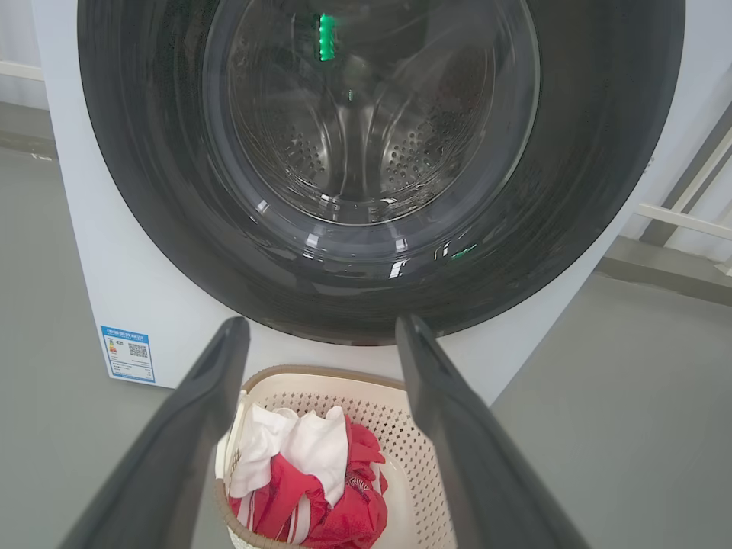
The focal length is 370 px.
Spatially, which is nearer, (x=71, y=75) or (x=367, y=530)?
(x=71, y=75)

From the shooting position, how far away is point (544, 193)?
393 mm

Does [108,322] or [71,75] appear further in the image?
[108,322]

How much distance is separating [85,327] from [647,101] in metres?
0.86

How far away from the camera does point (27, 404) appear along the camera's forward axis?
1.603ft

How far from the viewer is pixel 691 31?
357 mm

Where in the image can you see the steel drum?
(360, 138)

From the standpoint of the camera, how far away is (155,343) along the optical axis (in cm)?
50.8

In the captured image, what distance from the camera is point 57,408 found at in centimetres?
50.3

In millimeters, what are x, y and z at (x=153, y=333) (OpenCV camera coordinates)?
(-307, 86, 499)

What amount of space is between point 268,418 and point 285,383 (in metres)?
0.07

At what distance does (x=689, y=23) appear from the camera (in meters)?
0.35

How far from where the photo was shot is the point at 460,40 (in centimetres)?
38.1

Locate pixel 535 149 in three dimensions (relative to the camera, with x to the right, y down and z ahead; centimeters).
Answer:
(16.9, -12.5, 39.1)

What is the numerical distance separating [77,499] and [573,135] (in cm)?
73.0

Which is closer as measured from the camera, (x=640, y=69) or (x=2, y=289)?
(x=640, y=69)

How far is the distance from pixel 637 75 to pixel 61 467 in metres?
0.80

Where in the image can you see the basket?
(399, 426)

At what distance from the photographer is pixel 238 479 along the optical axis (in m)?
0.42
